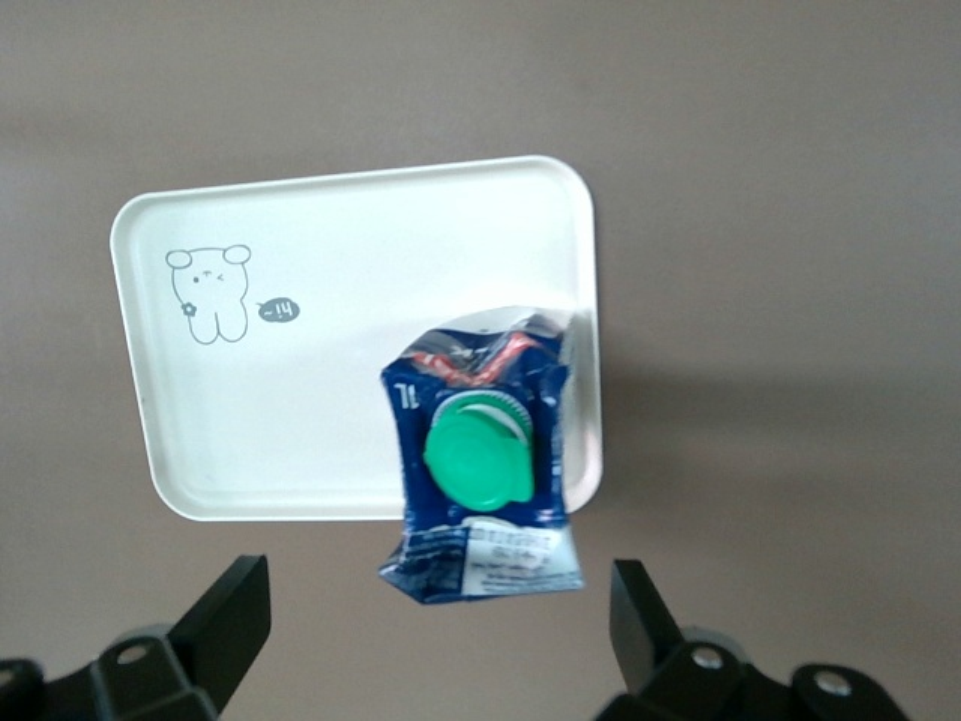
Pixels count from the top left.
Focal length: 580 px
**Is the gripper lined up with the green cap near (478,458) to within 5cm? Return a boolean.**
true

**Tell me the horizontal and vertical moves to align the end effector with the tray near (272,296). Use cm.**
12.4 left and 7.7 up

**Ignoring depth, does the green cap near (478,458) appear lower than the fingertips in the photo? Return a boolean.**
false

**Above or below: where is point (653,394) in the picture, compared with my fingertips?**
above

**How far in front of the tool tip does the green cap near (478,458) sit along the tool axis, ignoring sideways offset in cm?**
0.6

